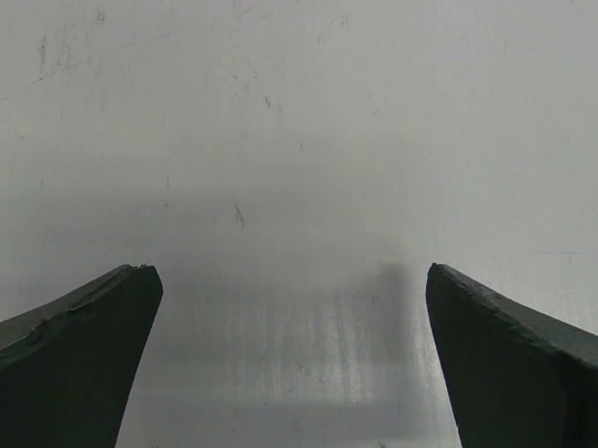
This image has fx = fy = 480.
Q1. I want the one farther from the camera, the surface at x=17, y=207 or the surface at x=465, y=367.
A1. the surface at x=17, y=207

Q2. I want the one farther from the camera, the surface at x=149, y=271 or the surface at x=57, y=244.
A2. the surface at x=57, y=244

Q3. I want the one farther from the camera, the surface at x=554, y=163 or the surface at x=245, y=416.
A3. the surface at x=554, y=163

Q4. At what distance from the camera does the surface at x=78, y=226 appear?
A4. about 18.1 centimetres

